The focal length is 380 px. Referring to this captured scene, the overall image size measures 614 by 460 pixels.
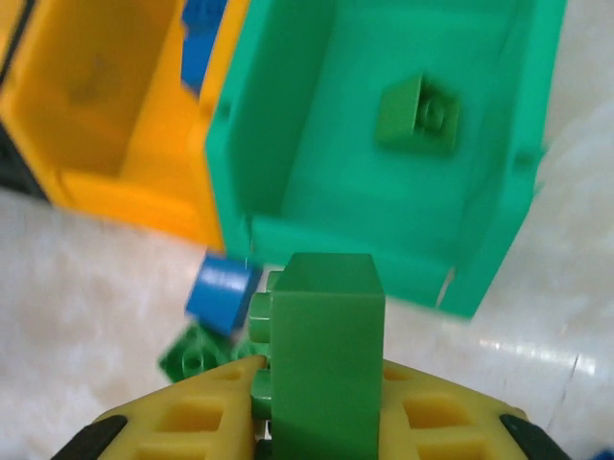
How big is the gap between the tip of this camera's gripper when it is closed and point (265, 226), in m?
0.092

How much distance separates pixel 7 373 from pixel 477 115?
0.343 meters

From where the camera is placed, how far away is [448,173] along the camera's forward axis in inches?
7.94

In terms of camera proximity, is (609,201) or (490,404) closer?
(490,404)

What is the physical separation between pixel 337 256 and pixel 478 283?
0.084 m

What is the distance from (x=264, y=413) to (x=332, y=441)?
0.014 metres

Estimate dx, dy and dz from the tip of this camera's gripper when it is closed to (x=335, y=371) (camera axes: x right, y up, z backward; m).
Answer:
(0.004, 0.011, 0.027)

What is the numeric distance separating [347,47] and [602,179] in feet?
0.512

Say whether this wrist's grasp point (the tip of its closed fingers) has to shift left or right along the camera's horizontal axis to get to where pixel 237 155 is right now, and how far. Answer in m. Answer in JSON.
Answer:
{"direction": "left", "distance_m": 0.030}

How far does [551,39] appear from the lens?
0.128 metres

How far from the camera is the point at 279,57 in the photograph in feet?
0.569

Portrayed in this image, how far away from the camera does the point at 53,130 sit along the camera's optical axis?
207mm

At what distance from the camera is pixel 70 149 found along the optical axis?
219 mm

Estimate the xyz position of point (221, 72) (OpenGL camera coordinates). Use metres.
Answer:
(-0.036, 0.068, -0.158)

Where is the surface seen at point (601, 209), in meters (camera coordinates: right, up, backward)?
(0.144, 0.012, -0.183)

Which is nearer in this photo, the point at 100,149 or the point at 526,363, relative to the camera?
the point at 526,363

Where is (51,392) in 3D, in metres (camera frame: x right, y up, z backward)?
(-0.168, -0.104, -0.245)

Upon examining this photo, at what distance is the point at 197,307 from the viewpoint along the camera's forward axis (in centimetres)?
21.2

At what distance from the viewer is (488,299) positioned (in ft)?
0.621

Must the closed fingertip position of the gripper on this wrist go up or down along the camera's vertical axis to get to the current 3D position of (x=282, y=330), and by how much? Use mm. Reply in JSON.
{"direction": "up", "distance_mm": 19}

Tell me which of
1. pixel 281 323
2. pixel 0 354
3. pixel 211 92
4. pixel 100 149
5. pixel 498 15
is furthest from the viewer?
pixel 0 354

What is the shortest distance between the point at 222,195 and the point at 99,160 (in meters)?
0.123

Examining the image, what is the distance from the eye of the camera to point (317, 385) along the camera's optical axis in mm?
67

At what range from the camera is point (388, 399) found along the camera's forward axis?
6.9 centimetres

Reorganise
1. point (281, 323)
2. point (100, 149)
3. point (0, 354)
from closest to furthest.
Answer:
point (281, 323)
point (100, 149)
point (0, 354)

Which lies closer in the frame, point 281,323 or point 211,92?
point 281,323

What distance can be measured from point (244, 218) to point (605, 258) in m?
0.174
